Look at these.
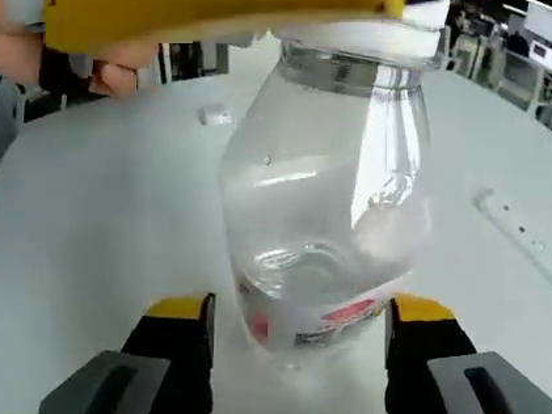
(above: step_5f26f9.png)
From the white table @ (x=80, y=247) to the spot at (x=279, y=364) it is 17.7 cm.
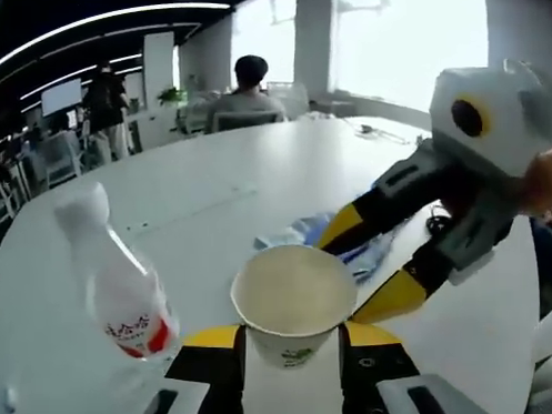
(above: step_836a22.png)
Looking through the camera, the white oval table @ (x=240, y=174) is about 55.7 cm away.
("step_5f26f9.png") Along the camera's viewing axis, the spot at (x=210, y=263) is 19.1 cm out.
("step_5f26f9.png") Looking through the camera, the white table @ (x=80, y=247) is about 18.7 cm away.
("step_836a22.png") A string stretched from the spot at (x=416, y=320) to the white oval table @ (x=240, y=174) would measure 47.0 cm.
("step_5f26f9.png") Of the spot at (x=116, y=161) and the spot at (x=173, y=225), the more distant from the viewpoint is the spot at (x=116, y=161).
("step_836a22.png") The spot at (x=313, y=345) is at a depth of 11.2 cm.
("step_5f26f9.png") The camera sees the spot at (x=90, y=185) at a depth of 24.1 cm.
